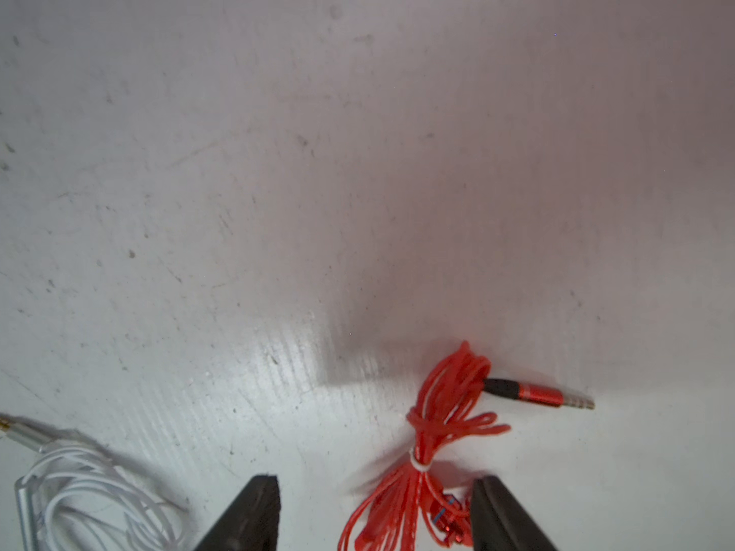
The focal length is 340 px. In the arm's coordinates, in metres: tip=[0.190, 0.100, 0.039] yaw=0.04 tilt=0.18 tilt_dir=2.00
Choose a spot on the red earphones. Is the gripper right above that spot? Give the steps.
Red earphones: pixel (416, 473)
Spot straight below the gripper: (389, 415)
Offset right in the image ≈ 0.010 m
Offset up in the image ≈ -0.016 m
Image right, in the arm's axes = (cos(yaw), sin(yaw)) = (cos(0.04), sin(0.04)) = (0.999, 0.040)
Image up, in the arm's axes = (-sin(yaw), cos(yaw)) = (-0.040, 0.999)
Move = offset right · image right + offset up · image up = 0.010 · (0.999, 0.040) + (-0.016) · (-0.040, 0.999) = (0.011, -0.016) m
Goal = tip + move = (0.190, 0.100) + (0.011, -0.016) = (0.201, 0.084) m
Distance to move = √(0.011² + (-0.016)²) = 0.019 m
Lined up (within 0.02 m)? 0.019 < 0.02, so yes
